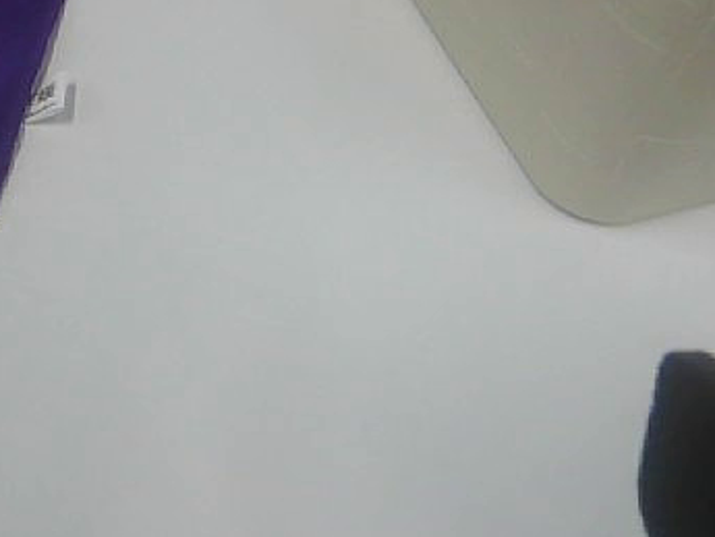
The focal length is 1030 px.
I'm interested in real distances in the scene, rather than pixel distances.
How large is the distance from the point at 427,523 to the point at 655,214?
0.165 m

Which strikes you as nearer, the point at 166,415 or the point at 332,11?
the point at 166,415

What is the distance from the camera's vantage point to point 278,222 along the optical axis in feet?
1.341

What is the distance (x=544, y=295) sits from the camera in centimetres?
41.4

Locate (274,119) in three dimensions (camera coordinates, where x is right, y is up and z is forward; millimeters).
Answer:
(-35, 63, 437)

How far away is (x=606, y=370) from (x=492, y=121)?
12.0 cm

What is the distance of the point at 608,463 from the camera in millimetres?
381

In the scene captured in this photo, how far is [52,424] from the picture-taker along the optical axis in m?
0.347

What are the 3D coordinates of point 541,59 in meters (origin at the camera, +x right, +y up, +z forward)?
(0.071, 0.082, 0.407)

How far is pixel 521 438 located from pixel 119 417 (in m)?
0.140

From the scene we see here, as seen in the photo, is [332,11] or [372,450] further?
[332,11]

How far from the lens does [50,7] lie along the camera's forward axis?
1.463 feet

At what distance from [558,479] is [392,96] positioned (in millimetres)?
177

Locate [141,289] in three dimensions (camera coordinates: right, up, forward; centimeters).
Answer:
(-8.0, -0.8, 38.1)

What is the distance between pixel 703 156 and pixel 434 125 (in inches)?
4.26

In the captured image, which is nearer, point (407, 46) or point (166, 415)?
point (166, 415)

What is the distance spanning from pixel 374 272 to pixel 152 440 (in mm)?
108

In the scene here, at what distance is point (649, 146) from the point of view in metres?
0.388

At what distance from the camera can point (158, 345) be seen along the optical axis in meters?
0.370

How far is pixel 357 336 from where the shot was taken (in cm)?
38.8

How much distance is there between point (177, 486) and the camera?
345mm
